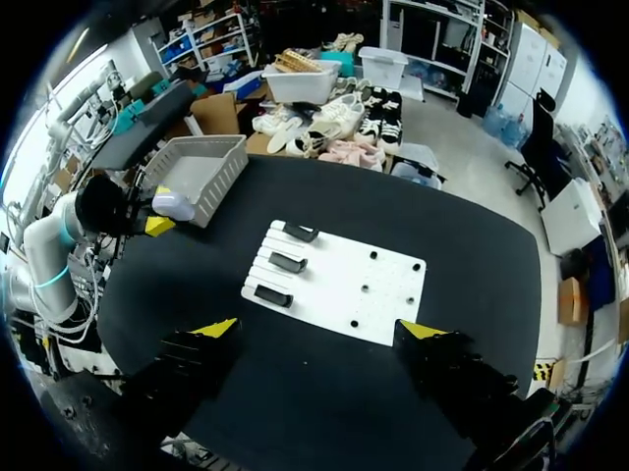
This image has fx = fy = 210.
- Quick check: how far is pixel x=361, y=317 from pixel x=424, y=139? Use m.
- ~1.912m
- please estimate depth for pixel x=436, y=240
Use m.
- ~0.361m
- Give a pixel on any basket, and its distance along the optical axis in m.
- x=203, y=167, 0.511m
